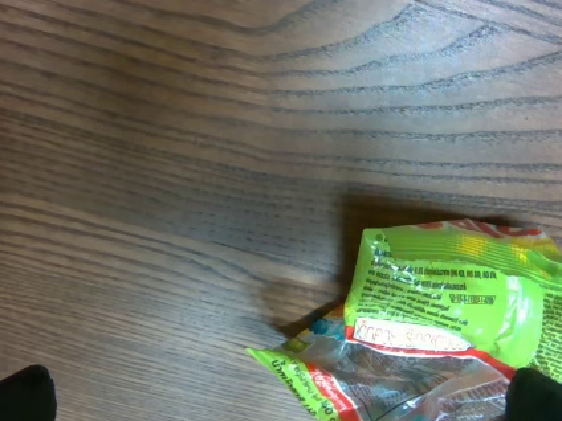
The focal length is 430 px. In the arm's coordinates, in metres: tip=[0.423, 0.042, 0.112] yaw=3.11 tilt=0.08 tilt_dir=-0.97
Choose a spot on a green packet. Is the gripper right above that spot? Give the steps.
Green packet: at (465, 291)
Where the gripper would land: (286, 214)
Offset right in the image ≈ 0.069 m
Offset up in the image ≈ -0.011 m
Image right, in the arm's axes = (cos(yaw), sin(yaw)) = (cos(3.11), sin(3.11)) = (-1.000, 0.032)
Image up, in the arm's axes = (-sin(yaw), cos(yaw)) = (-0.032, -1.000)
Move = offset right × image right + offset up × image up = 0.069 × (-1.000, 0.032) + (-0.011) × (-0.032, -1.000) = (-0.069, 0.013) m
Goal = tip + move = (0.423, 0.042) + (-0.069, 0.013) = (0.354, 0.055) m
Distance to move = √((-0.069)² + 0.013²) = 0.070 m
Lined up (within 0.02 m)? 0.070 ≥ 0.02, so no
